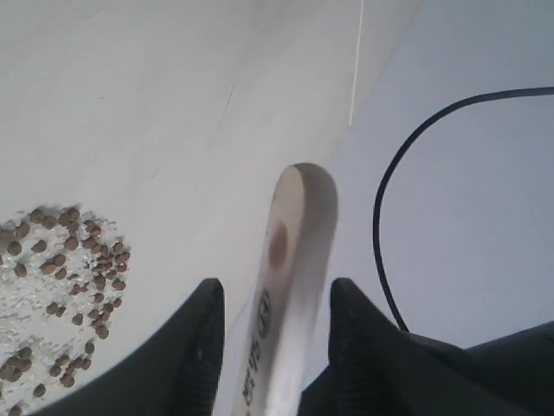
farthest of the point at x=370, y=133 and the point at x=57, y=29: the point at x=370, y=133
the point at x=113, y=305 depth: 13.3 inches
camera-to-point at x=217, y=73 distance: 14.1 inches
greater camera distance (the point at x=368, y=52, the point at x=292, y=68): the point at x=368, y=52
